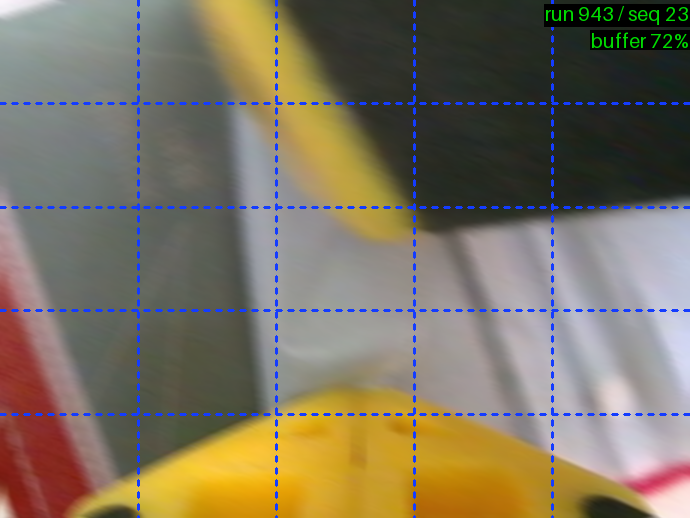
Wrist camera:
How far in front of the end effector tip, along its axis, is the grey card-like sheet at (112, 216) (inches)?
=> 0.6 inches along the approach axis.
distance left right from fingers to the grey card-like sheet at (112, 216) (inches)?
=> Close to 1.3 inches left.
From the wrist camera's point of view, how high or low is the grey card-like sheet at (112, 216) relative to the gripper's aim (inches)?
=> Just 0.9 inches up.
